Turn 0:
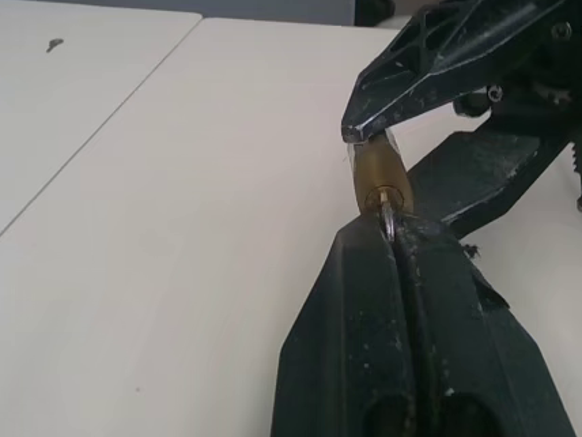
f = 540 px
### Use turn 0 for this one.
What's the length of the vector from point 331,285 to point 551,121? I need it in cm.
10.3

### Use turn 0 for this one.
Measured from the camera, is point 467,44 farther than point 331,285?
yes

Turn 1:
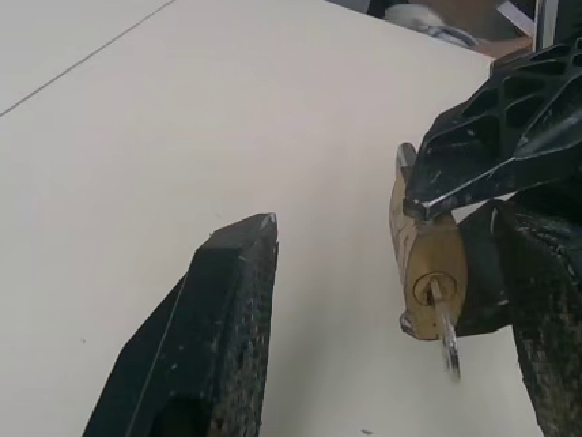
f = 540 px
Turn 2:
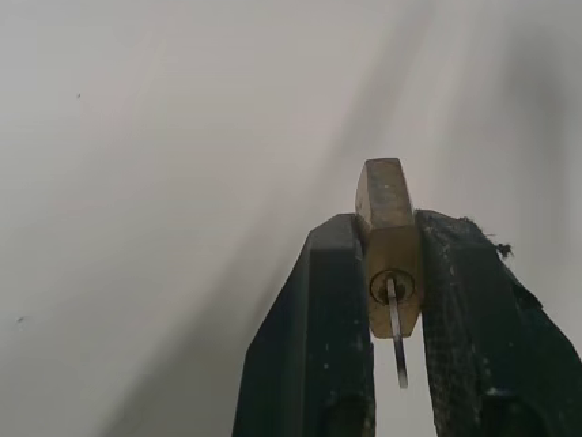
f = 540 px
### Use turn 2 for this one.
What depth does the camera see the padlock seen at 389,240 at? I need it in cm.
8.9

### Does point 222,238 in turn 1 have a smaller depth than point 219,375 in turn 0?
yes

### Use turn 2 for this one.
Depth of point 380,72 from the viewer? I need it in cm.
25.0

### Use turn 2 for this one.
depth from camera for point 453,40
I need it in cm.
29.2

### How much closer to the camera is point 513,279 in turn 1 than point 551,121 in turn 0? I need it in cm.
4.6

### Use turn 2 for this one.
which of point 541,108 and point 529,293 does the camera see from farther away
point 541,108

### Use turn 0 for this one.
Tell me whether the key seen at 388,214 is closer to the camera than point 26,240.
yes

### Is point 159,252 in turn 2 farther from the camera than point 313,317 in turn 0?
yes

